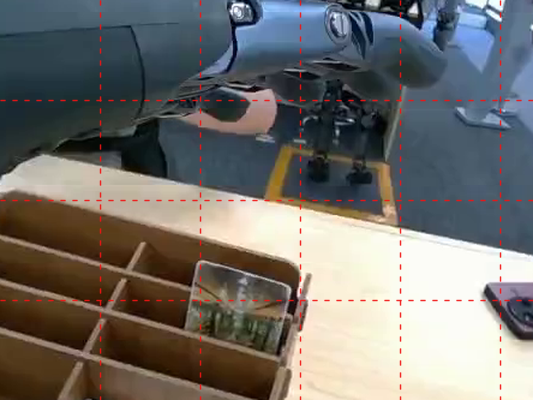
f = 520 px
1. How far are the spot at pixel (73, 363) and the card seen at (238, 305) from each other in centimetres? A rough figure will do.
Looks like 9 cm.
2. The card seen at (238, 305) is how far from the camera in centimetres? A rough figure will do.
It's roughly 28 cm from the lens.
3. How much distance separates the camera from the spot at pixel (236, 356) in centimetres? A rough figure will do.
Roughly 27 cm from the viewpoint.
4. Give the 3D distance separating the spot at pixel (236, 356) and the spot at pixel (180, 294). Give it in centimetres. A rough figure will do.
roughly 5 cm
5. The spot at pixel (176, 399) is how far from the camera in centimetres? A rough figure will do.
Looks like 26 cm.
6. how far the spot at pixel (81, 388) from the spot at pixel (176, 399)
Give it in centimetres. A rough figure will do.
Close to 5 cm.
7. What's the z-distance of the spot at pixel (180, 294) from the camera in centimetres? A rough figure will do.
It's 29 cm away.
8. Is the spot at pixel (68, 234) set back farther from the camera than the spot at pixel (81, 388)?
Yes.
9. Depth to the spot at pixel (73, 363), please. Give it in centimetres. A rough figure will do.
I'd estimate 26 cm.
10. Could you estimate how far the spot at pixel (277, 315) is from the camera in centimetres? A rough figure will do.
Somewhere near 28 cm.
